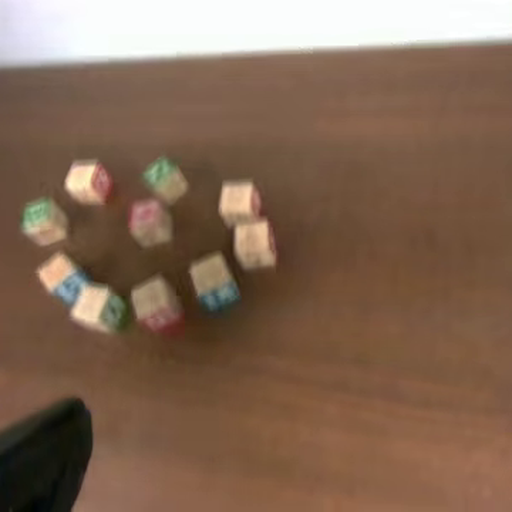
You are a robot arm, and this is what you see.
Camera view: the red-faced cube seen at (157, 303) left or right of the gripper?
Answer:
left
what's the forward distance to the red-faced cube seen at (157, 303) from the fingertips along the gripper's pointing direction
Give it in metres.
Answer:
0.271
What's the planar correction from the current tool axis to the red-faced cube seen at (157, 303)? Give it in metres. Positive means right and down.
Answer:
[-0.132, 0.132]
